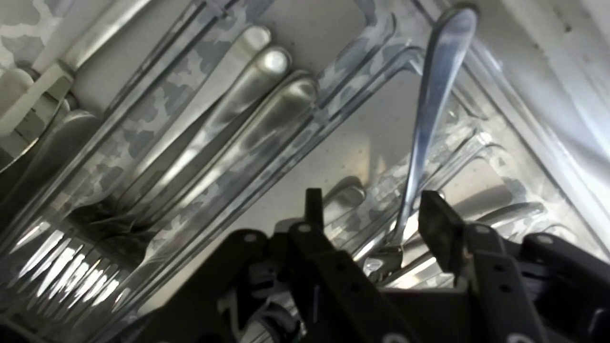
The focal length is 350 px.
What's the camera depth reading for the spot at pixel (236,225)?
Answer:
Around 20.4 centimeters.
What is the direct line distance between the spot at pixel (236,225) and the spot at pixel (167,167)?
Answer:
Around 5.1 centimeters.
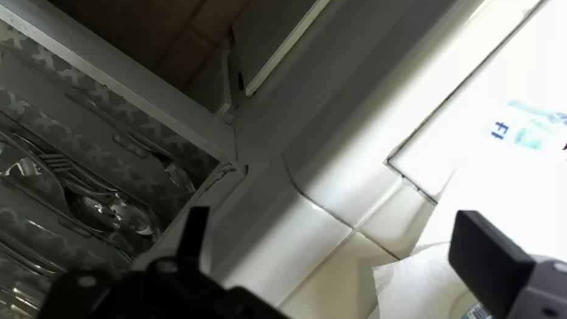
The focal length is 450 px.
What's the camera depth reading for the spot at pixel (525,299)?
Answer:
Around 10.0 centimeters.
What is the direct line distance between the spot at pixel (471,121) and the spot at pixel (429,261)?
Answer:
Around 10.1 centimeters.
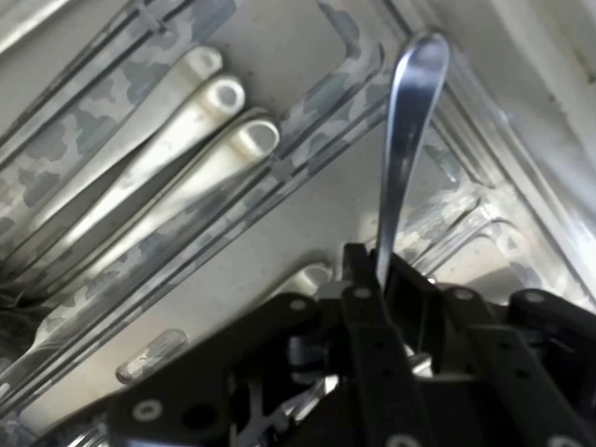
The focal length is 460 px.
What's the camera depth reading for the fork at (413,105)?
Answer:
Around 12.1 centimeters.
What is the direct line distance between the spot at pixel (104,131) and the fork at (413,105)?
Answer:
Around 11.6 centimeters.
